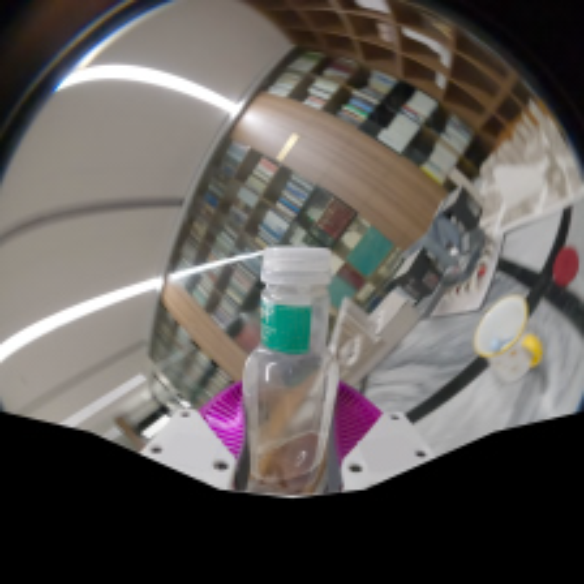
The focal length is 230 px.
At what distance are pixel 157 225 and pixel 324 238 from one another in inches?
87.35

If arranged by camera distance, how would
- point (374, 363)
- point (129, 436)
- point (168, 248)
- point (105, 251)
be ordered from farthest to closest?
point (129, 436) → point (168, 248) → point (105, 251) → point (374, 363)

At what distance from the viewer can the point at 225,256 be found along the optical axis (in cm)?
279.9

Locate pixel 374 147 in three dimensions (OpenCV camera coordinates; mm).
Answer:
(784, -1381, 1764)

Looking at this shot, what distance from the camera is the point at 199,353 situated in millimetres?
3616

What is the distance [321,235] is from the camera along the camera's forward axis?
7.339 feet

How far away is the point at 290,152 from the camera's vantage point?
2099 millimetres

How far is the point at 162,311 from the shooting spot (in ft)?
12.27

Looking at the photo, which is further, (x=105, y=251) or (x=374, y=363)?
(x=105, y=251)

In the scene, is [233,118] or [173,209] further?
[173,209]

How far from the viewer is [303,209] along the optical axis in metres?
2.25

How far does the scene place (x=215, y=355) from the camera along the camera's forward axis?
3391mm

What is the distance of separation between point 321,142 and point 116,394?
6.25m

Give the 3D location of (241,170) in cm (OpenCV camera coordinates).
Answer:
(-60.5, -142.3, 238.2)

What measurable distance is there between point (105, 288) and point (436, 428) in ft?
11.72

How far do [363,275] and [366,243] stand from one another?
0.31m

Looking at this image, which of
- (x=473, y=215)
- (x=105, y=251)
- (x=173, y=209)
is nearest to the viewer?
(x=473, y=215)

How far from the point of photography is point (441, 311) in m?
0.57

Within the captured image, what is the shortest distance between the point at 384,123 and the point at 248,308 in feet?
9.58

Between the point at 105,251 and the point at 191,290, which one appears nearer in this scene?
the point at 105,251

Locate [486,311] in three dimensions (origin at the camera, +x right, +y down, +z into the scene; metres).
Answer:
(0.429, 0.045, 0.362)

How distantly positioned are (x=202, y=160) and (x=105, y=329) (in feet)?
10.09

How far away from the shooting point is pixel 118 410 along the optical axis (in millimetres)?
4358
